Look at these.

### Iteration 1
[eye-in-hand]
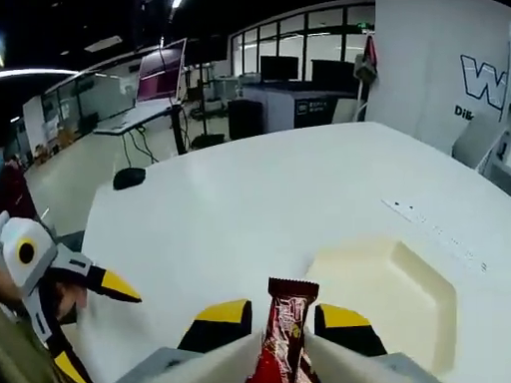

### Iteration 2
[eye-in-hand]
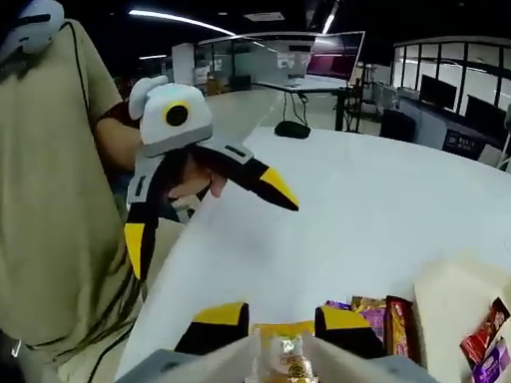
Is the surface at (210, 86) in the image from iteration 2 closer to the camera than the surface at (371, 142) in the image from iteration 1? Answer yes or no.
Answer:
No

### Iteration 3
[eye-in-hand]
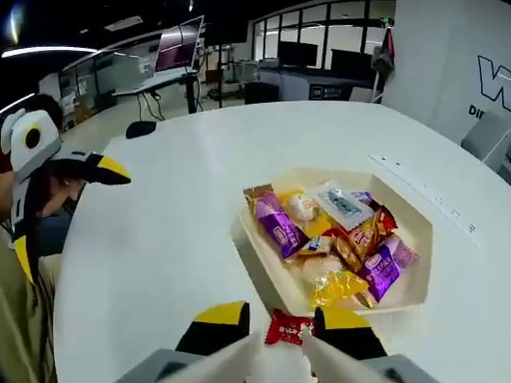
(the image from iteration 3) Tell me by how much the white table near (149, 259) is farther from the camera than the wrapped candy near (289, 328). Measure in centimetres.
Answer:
7cm
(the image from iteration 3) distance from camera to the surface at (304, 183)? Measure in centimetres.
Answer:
26cm
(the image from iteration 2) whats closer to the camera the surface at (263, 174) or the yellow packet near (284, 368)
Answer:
The yellow packet near (284, 368)
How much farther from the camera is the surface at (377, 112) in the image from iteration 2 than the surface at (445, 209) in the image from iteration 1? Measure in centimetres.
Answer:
321cm
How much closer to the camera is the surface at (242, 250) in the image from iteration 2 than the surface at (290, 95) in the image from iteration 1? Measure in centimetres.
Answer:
173cm
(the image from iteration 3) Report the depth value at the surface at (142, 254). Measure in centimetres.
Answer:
21cm
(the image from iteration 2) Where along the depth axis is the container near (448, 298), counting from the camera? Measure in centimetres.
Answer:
13cm
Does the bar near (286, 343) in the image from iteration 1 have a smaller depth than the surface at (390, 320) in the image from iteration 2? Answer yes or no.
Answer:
Yes
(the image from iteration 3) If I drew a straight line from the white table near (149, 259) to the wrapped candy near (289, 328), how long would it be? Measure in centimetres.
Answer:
16cm
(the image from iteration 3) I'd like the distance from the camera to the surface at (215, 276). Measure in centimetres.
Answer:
19cm
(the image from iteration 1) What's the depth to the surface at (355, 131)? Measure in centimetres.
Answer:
74cm
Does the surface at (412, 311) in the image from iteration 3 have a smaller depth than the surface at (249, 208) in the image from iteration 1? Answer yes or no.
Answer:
Yes
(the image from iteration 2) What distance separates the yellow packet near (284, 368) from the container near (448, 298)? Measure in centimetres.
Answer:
19cm
